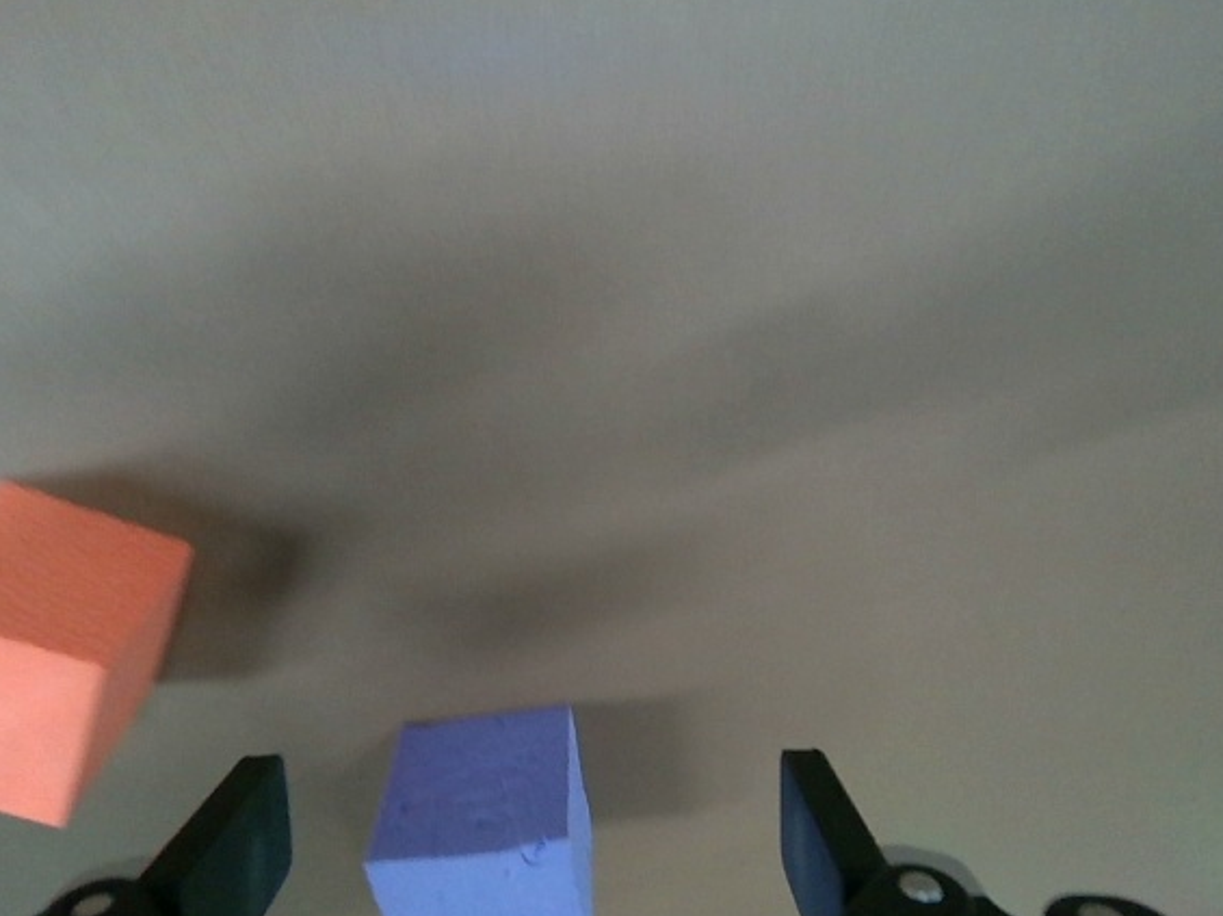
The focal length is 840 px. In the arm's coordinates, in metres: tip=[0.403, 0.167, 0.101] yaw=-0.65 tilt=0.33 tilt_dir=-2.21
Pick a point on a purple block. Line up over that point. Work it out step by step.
Purple block: at (479, 865)
Spot straight below the gripper: (550, 502)
Gap right in the image ~ -0.023 m
Gap up in the image ~ -0.090 m
Image right, in the arm's axes = (cos(yaw), sin(yaw)) = (cos(-0.65), sin(-0.65)) = (0.796, -0.605)
Image up, in the arm's axes = (-sin(yaw), cos(yaw)) = (0.605, 0.796)
Move = gap right * image right + gap up * image up = -0.023 * (0.796, -0.605) + (-0.090) * (0.605, 0.796) = (-0.073, -0.058) m
Goal = tip + move = (0.403, 0.167) + (-0.073, -0.058) = (0.330, 0.109) m
Distance to move = sqrt((-0.073)**2 + (-0.058)**2) = 0.093 m
Lined up before moving (within 0.02 m)? 0.093 >= 0.02, so no
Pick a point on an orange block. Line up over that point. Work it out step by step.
Orange block: at (35, 605)
Spot straight below the gripper: (550, 502)
Gap right in the image ~ -0.139 m
Gap up in the image ~ -0.007 m
Image right, in the arm's axes = (cos(yaw), sin(yaw)) = (cos(-0.65), sin(-0.65)) = (0.796, -0.605)
Image up, in the arm's axes = (-sin(yaw), cos(yaw)) = (0.605, 0.796)
Move = gap right * image right + gap up * image up = -0.139 * (0.796, -0.605) + (-0.007) * (0.605, 0.796) = (-0.115, 0.079) m
Goal = tip + move = (0.403, 0.167) + (-0.115, 0.079) = (0.288, 0.246) m
Distance to move = sqrt((-0.115)**2 + 0.079**2) = 0.140 m
Lined up before moving (within 0.02 m)? 0.140 >= 0.02, so no
